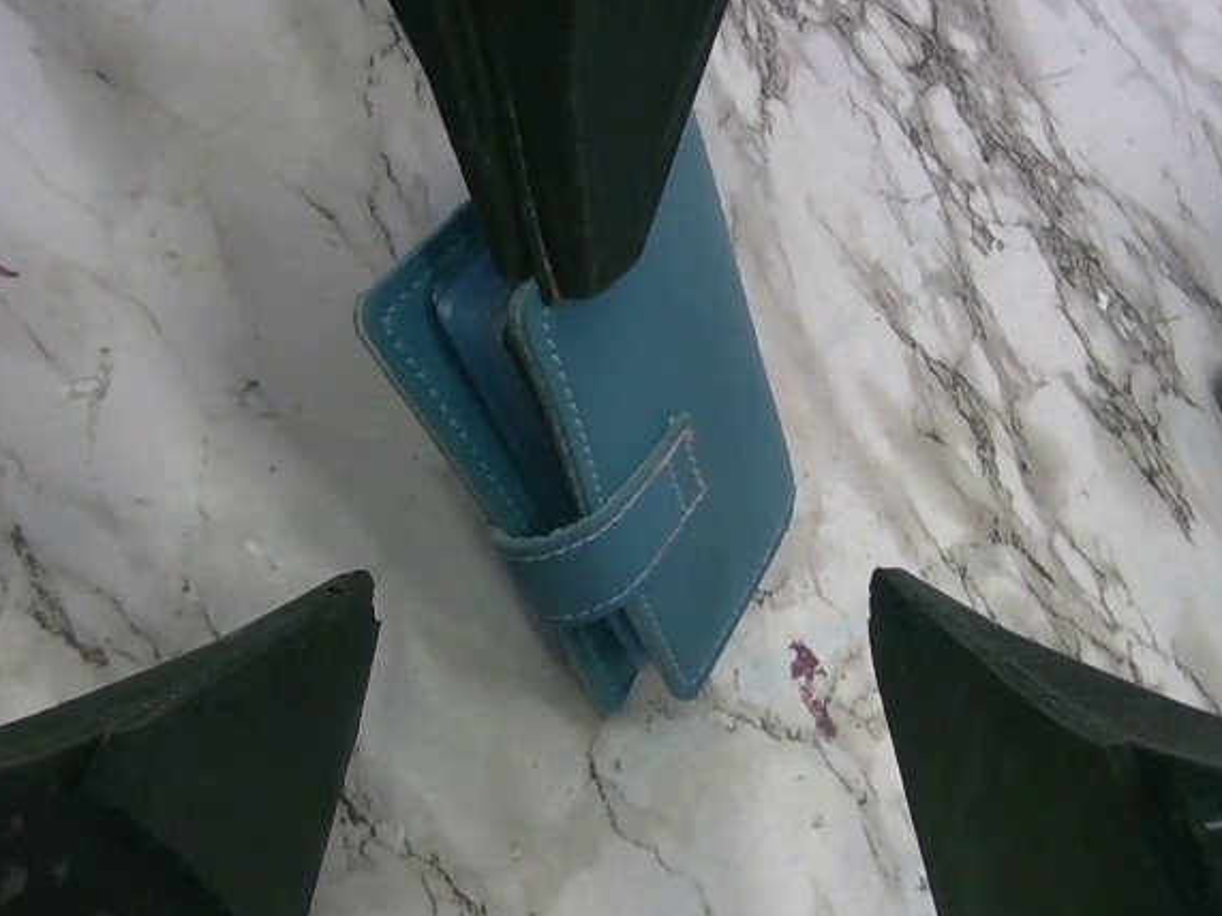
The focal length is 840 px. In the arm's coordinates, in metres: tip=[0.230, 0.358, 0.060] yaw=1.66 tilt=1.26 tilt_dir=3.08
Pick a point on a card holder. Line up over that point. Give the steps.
Card holder: pixel (608, 424)
Spot straight below the gripper: (618, 593)
Error right in the image ≈ -0.012 m
Error up in the image ≈ 0.020 m
Image right, in the arm's axes = (cos(yaw), sin(yaw)) = (cos(1.66), sin(1.66)) = (-0.089, 0.996)
Image up, in the arm's axes = (-sin(yaw), cos(yaw)) = (-0.996, -0.089)
Move = error right × image right + error up × image up = -0.012 × (-0.089, 0.996) + 0.020 × (-0.996, -0.089) = (-0.019, -0.014) m
Goal = tip + move = (0.230, 0.358) + (-0.019, -0.014) = (0.211, 0.344) m
Length of the move = √((-0.019)² + (-0.014)²) = 0.024 m
Lined up before the move (within 0.02 m)? 0.024 ≥ 0.02, so no
